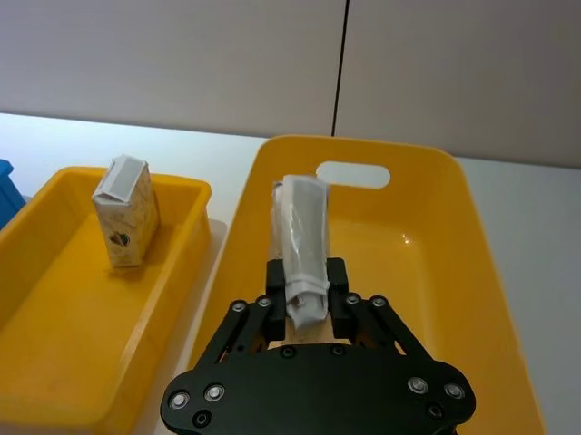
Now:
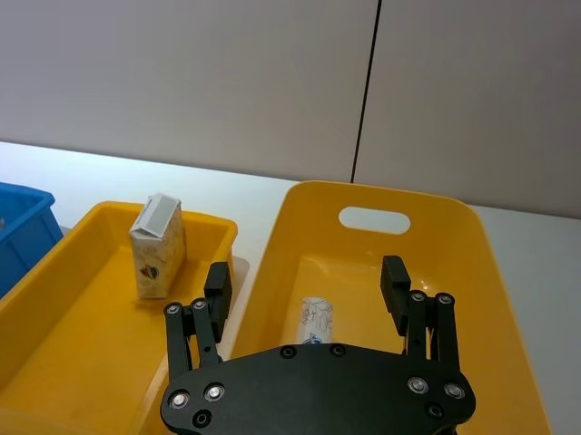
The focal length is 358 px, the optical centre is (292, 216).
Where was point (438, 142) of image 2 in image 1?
[419, 91]
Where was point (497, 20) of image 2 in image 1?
out of view
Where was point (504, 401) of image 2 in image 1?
[481, 349]
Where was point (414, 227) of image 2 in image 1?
[394, 180]
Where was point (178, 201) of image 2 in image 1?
[144, 163]
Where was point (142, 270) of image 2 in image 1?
[112, 237]
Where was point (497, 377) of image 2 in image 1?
[475, 326]
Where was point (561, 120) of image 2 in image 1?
[545, 62]
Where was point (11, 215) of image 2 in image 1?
out of view
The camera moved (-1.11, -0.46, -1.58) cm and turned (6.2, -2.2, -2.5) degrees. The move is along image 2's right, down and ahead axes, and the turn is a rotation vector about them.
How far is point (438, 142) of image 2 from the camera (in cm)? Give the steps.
Match in image 1: (419, 91)
Lens distortion: small
With the camera's turn undone = (419, 91) rotated by (-6.2, 2.2, 2.5) degrees = (435, 137)
Disparity in y = 137 - 142 = -5 px, too small to triangulate
Depth ≈ 51.6 cm
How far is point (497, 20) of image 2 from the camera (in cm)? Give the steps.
Match in image 1: out of view, so can't triangulate
Depth ≈ 39.5 cm
